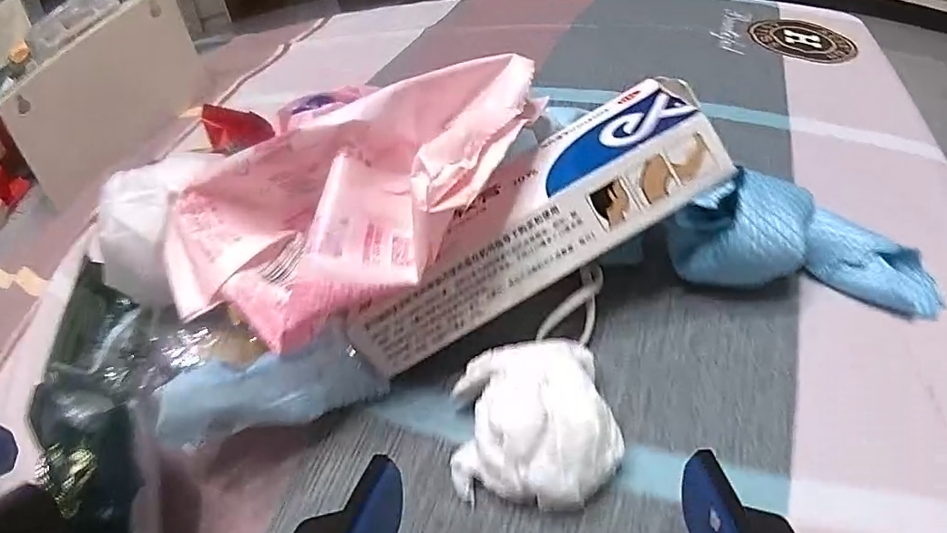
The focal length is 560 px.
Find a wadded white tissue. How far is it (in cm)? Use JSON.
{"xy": [543, 436], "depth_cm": 14.7}
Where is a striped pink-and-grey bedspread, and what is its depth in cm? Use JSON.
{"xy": [875, 168], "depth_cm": 23.8}
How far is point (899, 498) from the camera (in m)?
0.140
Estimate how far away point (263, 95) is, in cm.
37.7
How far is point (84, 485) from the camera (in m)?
0.118
